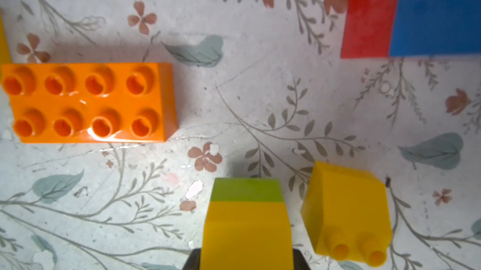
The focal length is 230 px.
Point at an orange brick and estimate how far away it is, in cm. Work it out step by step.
Pixel: (74, 102)
Opposite edges: (89, 63), (89, 142)
Size in pixels = 142 - 63 = 79 px
Physical size ≈ 3.2 cm
Distance = focal length · physical size / size in pixels = 230 · 3.2 / 79 = 9.3 cm
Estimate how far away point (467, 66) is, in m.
0.11
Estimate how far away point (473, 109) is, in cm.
11.5
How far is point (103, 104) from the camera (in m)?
0.10
